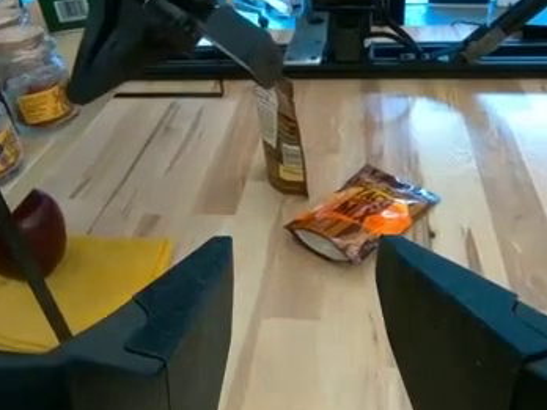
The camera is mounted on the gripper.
**If you push the packet located at (376, 205) toward the centre of the photo, on which side of it are you, right or left?**
Right.

**Which edge of the photo, left or right, is the packet located at (376, 205) nearer to?**
Right.

